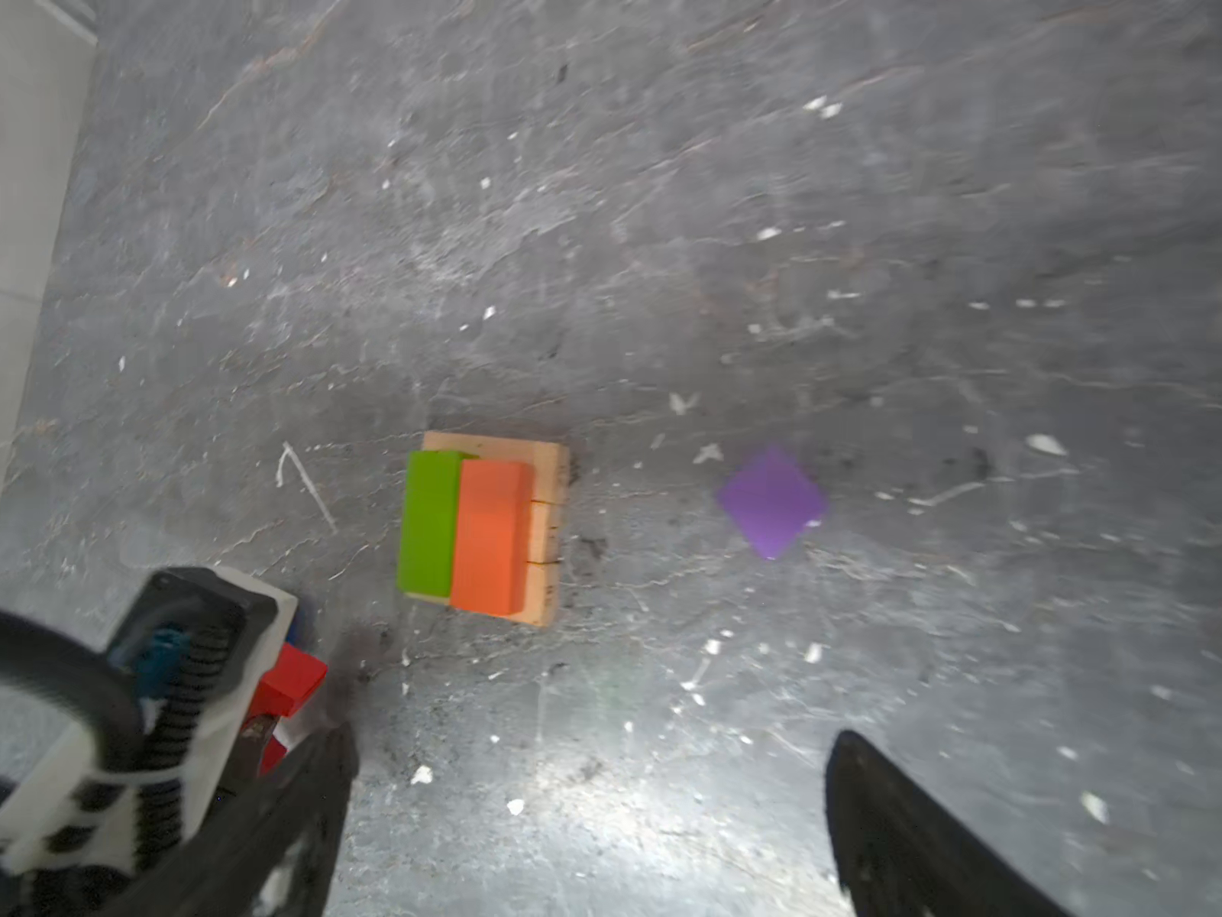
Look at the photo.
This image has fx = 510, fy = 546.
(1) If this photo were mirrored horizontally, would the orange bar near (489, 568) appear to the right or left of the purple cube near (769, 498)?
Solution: right
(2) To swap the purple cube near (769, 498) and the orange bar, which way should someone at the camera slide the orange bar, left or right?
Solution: right
